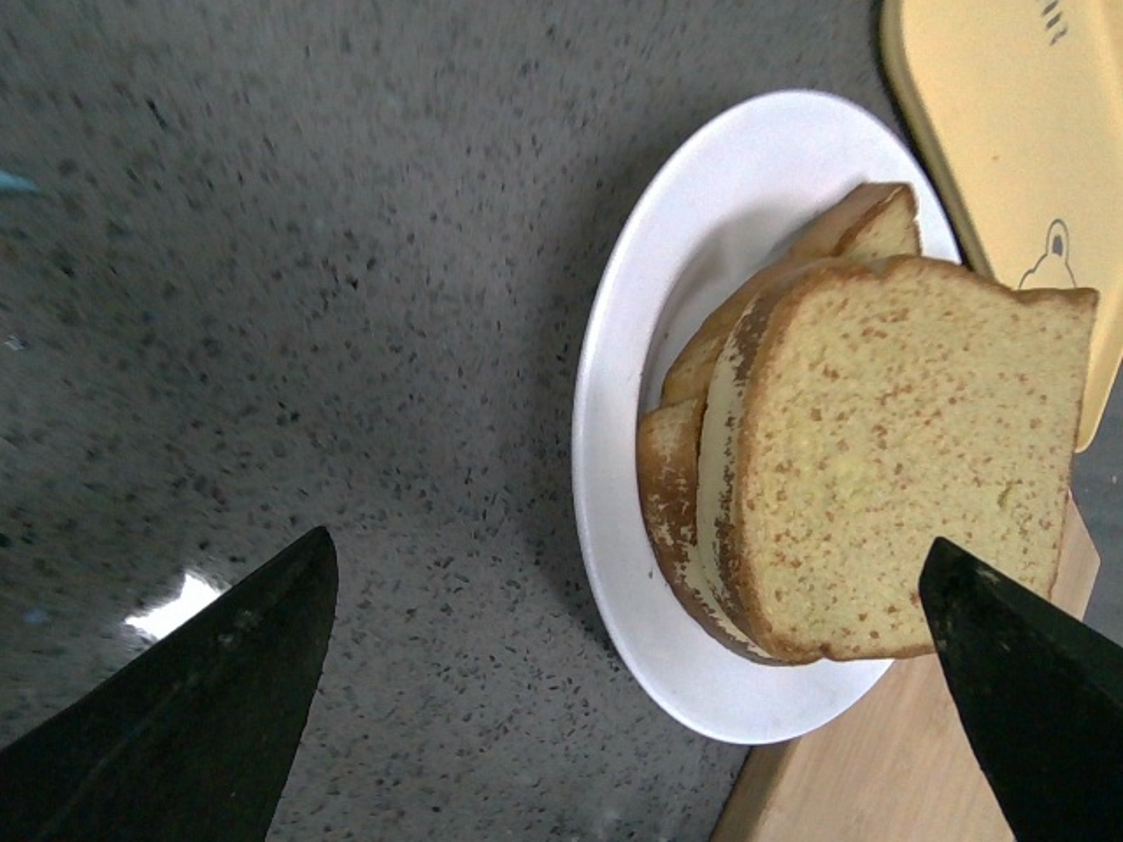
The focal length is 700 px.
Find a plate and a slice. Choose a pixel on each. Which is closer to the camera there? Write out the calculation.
Plate: at (785, 153), depth ≈ 20.0 cm
Slice: at (902, 393), depth ≈ 17.8 cm
Compare the depths: 17.8 < 20.0
Closer to the camera: slice
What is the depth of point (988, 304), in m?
0.191
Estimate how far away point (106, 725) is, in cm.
6.4
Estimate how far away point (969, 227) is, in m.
0.313
